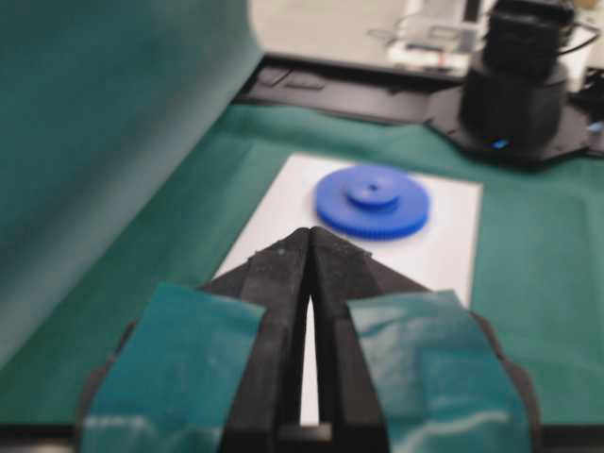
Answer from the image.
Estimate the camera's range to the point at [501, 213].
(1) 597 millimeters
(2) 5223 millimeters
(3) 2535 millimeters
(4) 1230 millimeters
(1)
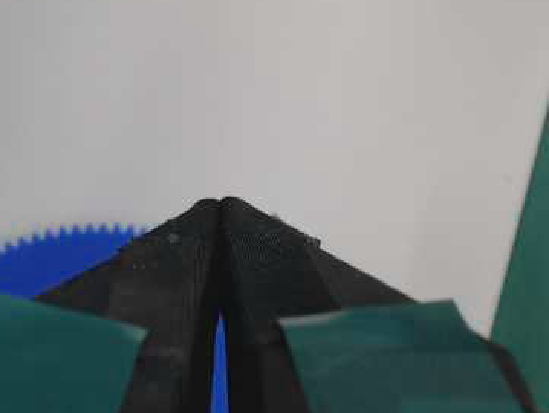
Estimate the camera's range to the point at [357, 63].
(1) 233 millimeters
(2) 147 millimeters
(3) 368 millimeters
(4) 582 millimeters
(3)
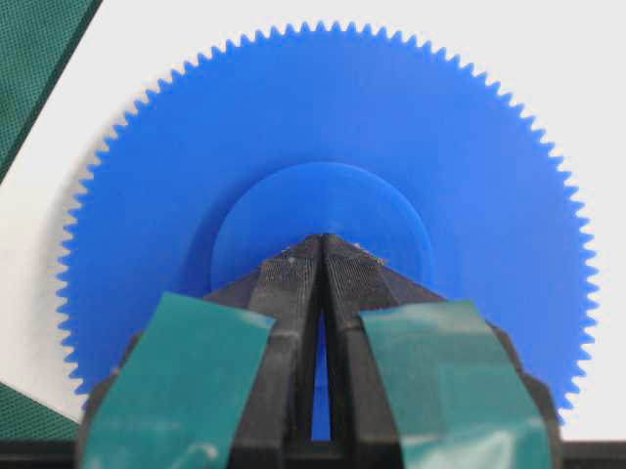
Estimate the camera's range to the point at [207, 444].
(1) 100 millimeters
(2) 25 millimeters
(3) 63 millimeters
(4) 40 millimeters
(3)
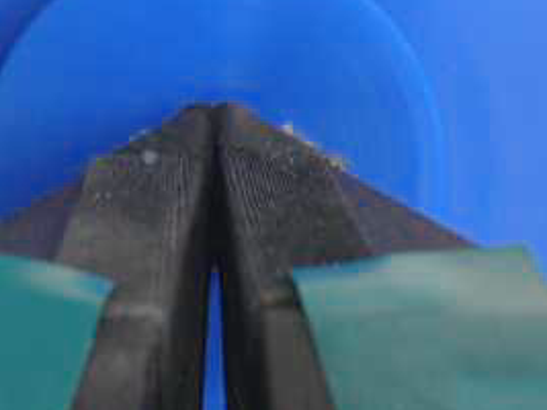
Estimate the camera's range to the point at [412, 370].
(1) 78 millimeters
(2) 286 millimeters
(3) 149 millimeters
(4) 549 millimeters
(1)
